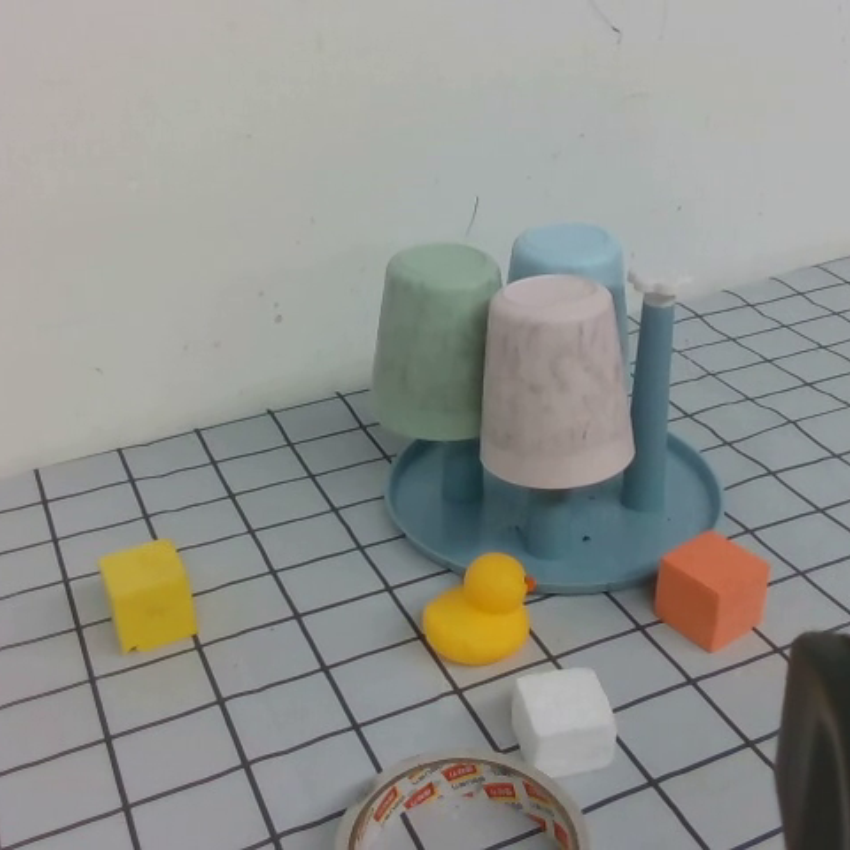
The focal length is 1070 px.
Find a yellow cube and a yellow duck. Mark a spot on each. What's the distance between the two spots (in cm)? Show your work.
Yellow cube: pixel (146, 576), depth ≈ 50.2 cm
Yellow duck: pixel (477, 624), depth ≈ 49.3 cm
Difference in the image plane ≈ 15.5 cm
Depth difference = 50.2 - 49.3 = 0.9 cm
Straight-line distance = sqrt(difference in the image plane^2 + depth difference^2) = sqrt(15.5^2 + 0.9^2) = 15.5 cm
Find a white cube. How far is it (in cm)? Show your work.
Position in the image: (564, 721)
Edge pixels: (553, 672), (573, 773)
Span in pixels = sqrt((573 - 553)^2 + (773 - 672)^2) = 103 px
True span ≈ 4.0 cm
Depth = focal length * true span / span in pixels = 1070 * 4.0 / 103 = 41.6 cm
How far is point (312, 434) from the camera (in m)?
0.694
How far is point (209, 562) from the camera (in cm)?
57.3
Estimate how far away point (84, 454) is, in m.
0.672
